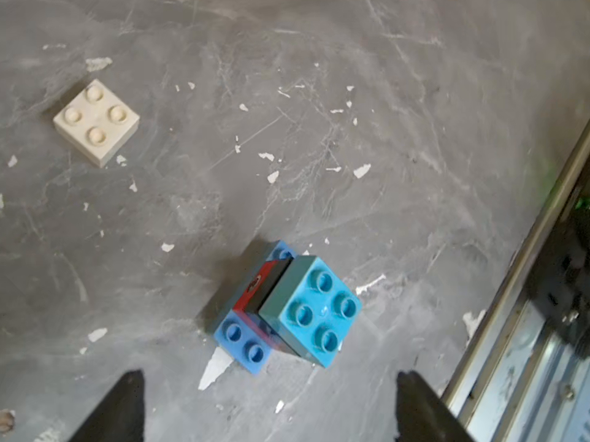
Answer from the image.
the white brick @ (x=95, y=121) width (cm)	4
